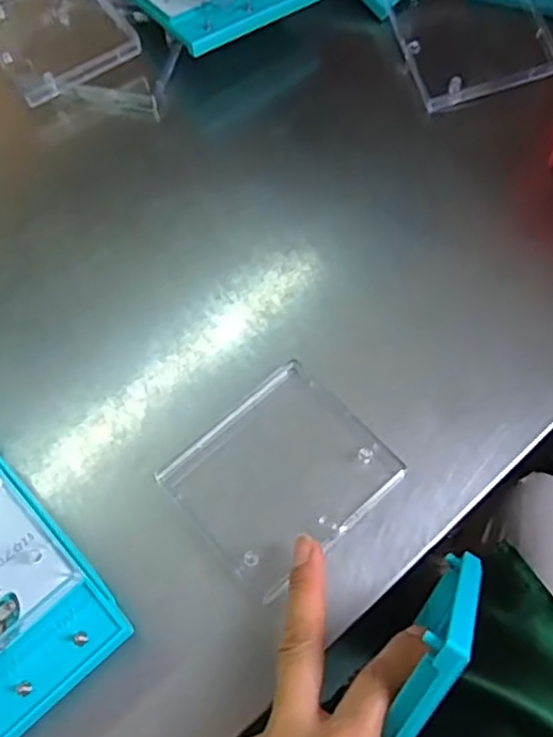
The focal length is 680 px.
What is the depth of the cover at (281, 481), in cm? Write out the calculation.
Endpoints: (207, 546), (351, 411)
Real size ≈ 10.0 cm
Apparent size = √((351 − 207)² + (546 − 411)²) = 197 px
Depth = focal length × real size / apparent size = 680 × 10.0 / 197 = 34.5 cm
